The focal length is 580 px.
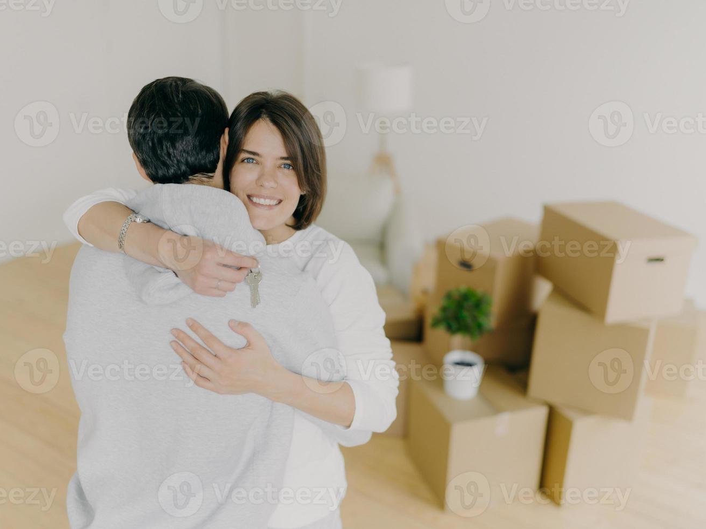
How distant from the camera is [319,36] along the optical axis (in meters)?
4.46

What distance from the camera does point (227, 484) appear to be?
87cm

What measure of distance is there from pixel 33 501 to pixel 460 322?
58.4 inches

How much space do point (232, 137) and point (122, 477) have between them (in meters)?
0.57

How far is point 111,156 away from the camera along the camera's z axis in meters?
4.37

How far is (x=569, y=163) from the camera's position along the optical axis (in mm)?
3701

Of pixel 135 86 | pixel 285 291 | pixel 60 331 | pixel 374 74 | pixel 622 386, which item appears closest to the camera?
pixel 285 291

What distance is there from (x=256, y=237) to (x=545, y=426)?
159 cm

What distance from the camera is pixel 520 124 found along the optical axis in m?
3.80

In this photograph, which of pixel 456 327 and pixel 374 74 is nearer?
pixel 456 327

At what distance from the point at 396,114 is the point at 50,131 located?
2.41 m

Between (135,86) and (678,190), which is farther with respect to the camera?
(135,86)

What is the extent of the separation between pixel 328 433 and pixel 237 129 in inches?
21.2

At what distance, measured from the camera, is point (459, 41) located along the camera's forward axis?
12.7 feet

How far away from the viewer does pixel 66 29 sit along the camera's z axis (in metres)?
3.80

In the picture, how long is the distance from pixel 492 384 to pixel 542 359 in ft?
0.75

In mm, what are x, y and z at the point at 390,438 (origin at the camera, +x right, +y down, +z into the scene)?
(152, 709, 2369)

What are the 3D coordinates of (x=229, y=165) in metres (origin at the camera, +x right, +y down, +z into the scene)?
(-0.21, -0.17, 1.01)

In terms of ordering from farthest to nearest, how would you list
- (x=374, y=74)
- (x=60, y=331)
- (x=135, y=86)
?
1. (x=135, y=86)
2. (x=374, y=74)
3. (x=60, y=331)

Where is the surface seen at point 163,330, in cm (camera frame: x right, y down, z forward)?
(-26, 9, 81)

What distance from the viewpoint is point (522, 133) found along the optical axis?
3.82m

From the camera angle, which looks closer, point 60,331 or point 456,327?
point 456,327

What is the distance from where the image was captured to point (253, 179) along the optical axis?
1001 mm
